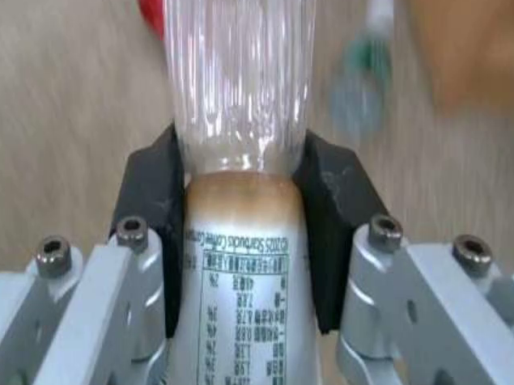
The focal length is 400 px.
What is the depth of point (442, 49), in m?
0.467
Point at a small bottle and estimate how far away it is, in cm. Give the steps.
Location: (362, 80)
Endpoints: (342, 58), (391, 68)
Size in pixels = √((391 - 342)² + (68 - 58)²) = 50 px
True size ≈ 5.8 cm
Distance = focal length · true size / size in pixels = 400 · 5.8 / 50 = 46.4 cm
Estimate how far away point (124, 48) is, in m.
0.505
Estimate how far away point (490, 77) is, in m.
0.443
